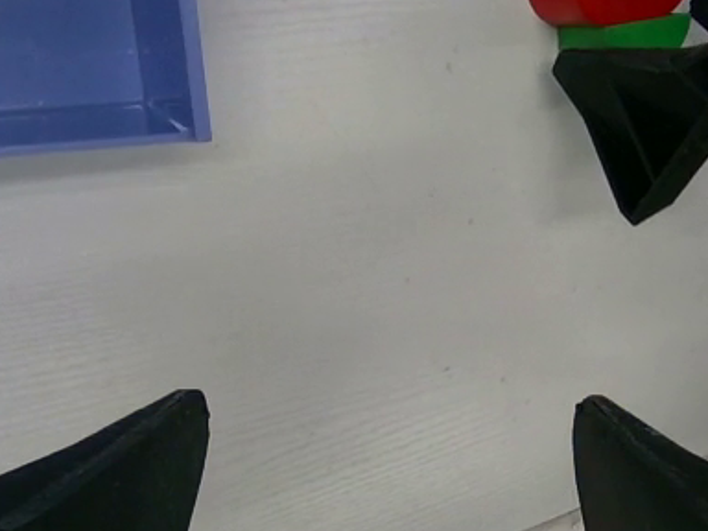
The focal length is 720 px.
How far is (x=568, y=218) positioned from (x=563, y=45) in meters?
0.082

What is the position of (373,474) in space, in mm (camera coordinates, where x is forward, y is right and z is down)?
(346, 10, 102)

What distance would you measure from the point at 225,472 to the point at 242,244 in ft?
0.336

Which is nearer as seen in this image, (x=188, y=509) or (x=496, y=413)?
(x=188, y=509)

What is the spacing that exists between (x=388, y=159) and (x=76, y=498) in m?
0.227

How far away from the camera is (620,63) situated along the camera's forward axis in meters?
0.263

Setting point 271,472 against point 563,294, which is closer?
point 271,472

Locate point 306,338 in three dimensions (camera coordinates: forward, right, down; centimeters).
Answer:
(31.0, -2.0, 3.1)

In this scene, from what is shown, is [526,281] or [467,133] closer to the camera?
[467,133]

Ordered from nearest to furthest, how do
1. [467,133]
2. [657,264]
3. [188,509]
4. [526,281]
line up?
[188,509] → [467,133] → [526,281] → [657,264]

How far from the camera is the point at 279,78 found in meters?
0.275

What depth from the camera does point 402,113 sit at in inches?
11.77

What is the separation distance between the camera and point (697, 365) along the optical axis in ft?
1.385

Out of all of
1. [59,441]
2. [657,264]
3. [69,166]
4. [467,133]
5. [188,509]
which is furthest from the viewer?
[657,264]

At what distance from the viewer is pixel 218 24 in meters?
0.262

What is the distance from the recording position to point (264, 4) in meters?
0.266

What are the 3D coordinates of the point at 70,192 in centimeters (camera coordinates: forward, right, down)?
(25.8, -9.7, -2.5)

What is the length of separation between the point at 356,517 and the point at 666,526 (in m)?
0.279

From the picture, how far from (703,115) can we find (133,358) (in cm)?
22.0

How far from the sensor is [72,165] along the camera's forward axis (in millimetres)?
256

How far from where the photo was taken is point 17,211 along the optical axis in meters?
0.253

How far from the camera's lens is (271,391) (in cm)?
31.0

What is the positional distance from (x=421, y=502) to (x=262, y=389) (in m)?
0.115
